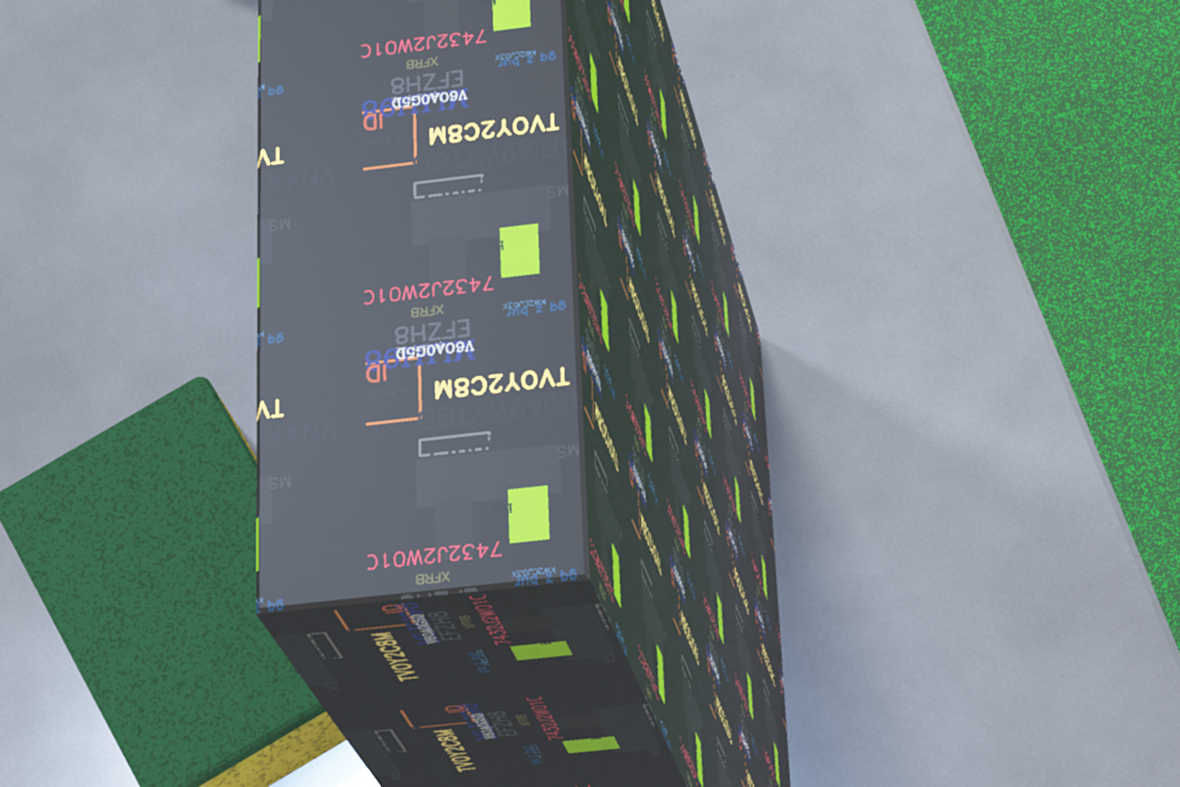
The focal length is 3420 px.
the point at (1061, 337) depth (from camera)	70.0 inches
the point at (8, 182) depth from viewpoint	39.4 inches
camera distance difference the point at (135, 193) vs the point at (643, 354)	12.4 inches
